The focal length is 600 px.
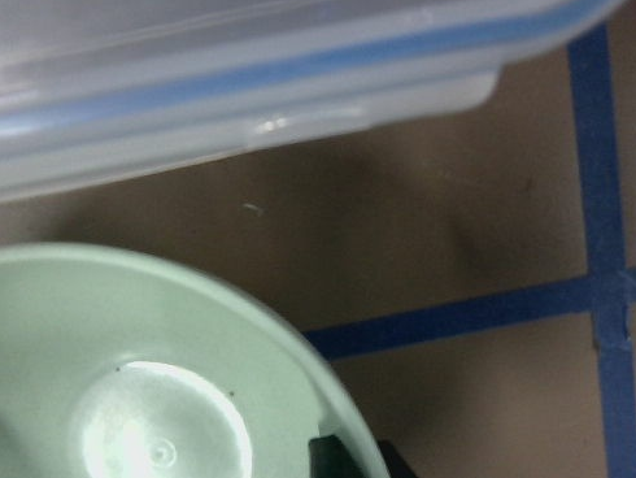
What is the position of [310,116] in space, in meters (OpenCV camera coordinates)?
(-0.001, -0.016, 0.080)

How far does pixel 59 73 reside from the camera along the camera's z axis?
150 millimetres

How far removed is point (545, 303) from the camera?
16.4cm

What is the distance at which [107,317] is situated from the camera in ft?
0.530

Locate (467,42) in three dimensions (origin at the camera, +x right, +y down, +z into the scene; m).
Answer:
(0.018, -0.024, 0.073)

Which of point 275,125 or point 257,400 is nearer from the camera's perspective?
point 275,125

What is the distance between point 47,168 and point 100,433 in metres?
0.115

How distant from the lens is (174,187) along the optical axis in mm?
156

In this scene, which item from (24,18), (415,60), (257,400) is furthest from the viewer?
(257,400)

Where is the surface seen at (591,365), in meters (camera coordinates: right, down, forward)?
(0.077, 0.036, 0.168)

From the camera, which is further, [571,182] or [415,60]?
[571,182]

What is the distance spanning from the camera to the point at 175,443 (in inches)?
6.79

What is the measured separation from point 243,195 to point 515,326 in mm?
82

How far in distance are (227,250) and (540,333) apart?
8.9 centimetres

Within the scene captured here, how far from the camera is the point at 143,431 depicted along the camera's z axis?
0.565 feet

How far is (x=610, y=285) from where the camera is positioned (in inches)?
6.41

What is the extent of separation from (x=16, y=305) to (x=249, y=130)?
4.31 inches

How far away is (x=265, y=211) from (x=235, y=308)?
27mm

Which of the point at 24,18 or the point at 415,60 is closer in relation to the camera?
the point at 415,60

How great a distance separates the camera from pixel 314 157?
0.506ft

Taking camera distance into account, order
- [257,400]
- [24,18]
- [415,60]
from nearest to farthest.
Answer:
[415,60], [24,18], [257,400]

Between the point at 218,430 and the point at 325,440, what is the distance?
0.117ft

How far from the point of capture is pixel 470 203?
15.7 centimetres
